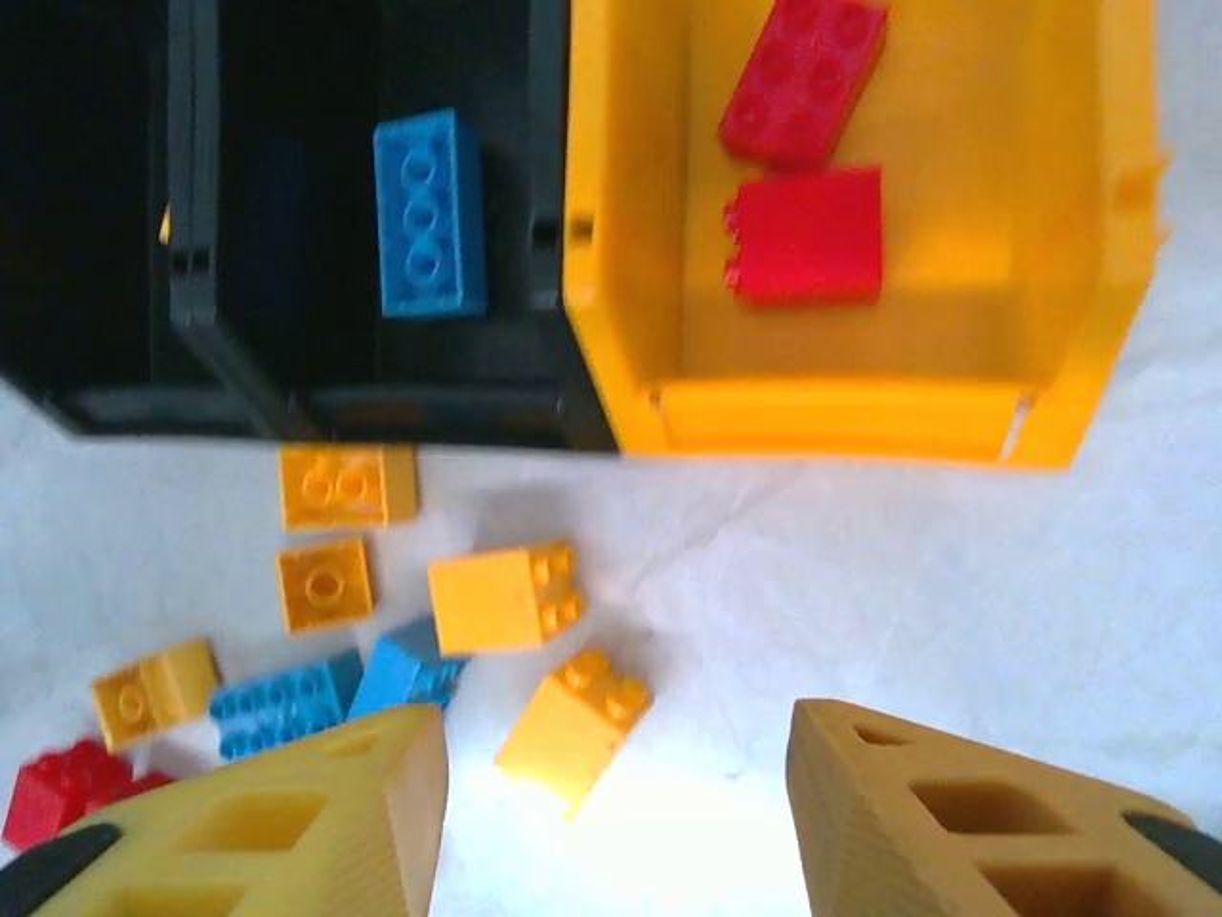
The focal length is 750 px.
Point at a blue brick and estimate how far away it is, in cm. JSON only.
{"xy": [270, 711], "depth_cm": 29.5}
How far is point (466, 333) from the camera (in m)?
0.278
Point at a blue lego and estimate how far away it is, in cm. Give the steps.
Location: (426, 157)
Edges: (424, 114), (436, 316)
Apparent size = √((436 - 424)² + (316 - 114)²) = 202 px
Actual size ≈ 6.7 cm
Depth = focal length × actual size / apparent size = 750 × 6.7 / 202 = 24.9 cm
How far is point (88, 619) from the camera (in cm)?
35.7
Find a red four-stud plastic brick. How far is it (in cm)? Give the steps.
Location: (816, 48)
Edges: (751, 56), (853, 102)
Apparent size = √((853 - 751)² + (102 - 56)²) = 112 px
Actual size ≈ 3.3 cm
Depth = focal length × actual size / apparent size = 750 × 3.3 / 112 = 22.1 cm
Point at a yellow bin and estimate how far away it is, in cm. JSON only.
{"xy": [1007, 123], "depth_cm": 21.6}
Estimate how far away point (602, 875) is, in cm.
27.1
